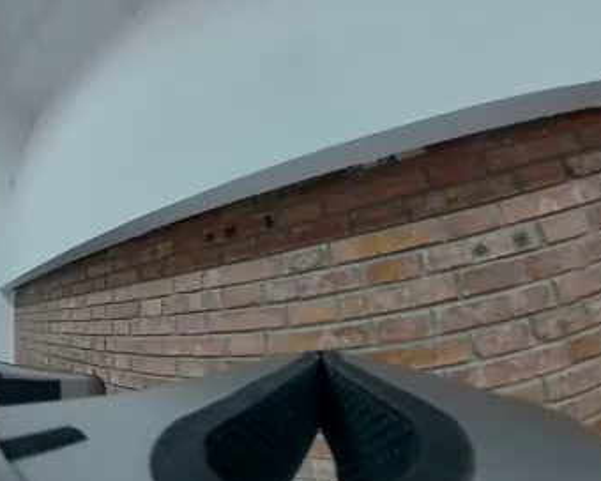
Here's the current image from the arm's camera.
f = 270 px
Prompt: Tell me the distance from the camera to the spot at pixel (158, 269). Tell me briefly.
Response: The depth is 82.1 centimetres.

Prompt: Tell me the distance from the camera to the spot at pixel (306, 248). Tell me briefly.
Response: The depth is 61.7 centimetres.

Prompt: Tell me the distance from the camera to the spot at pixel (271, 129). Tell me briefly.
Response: The depth is 54.9 centimetres.

